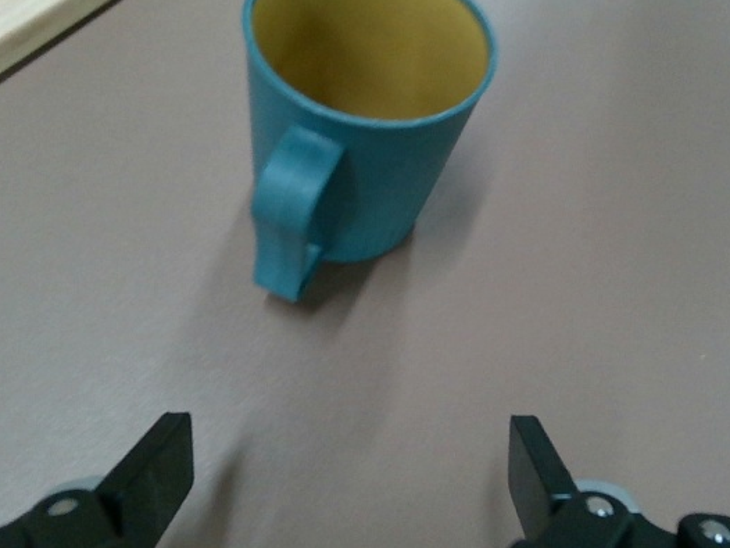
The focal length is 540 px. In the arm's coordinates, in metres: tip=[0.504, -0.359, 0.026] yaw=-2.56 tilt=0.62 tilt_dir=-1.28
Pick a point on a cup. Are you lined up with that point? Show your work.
Cup: at (372, 53)
Where the gripper would land if it went straight down: (340, 440)
Gap right in the image: about 0.004 m
Gap up in the image: about 0.143 m
Image right, in the arm's axes = (cos(yaw), sin(yaw)) = (cos(-2.56), sin(-2.56)) = (-0.836, -0.549)
Image up, in the arm's axes = (-sin(yaw), cos(yaw)) = (0.549, -0.836)
Move = gap right * image right + gap up * image up = 0.004 * (-0.836, -0.549) + 0.143 * (0.549, -0.836) = (0.075, -0.122) m
Goal = tip + move = (0.504, -0.359) + (0.075, -0.122) = (0.579, -0.481) m
Distance to move = sqrt(0.075^2 + (-0.122)^2) = 0.143 m
Lined up (within 0.02 m)? 0.143 >= 0.02, so no
